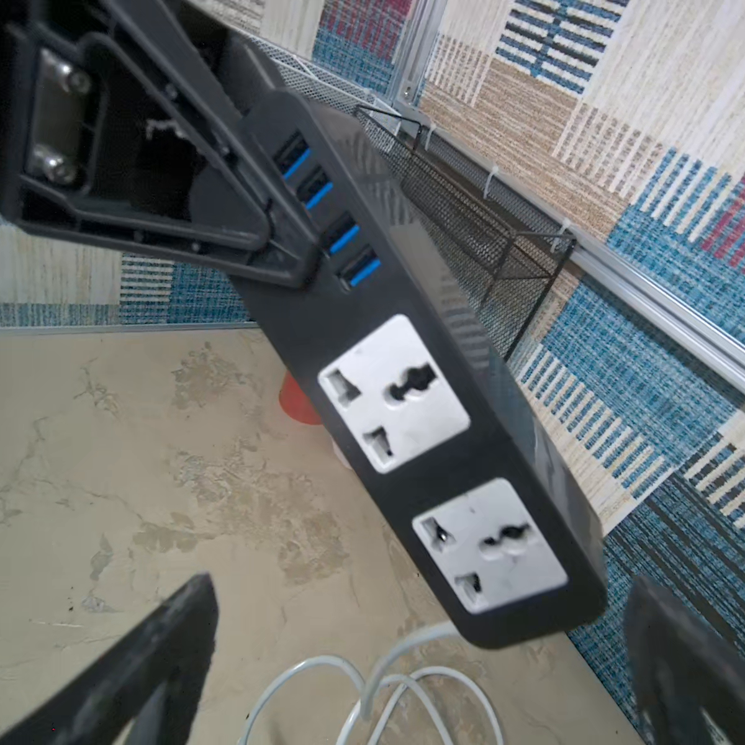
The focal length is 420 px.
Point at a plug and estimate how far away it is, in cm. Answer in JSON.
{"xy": [389, 392], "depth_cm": 12.2}
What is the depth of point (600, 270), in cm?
47.3
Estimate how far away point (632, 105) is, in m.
0.46
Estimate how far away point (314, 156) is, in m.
0.12
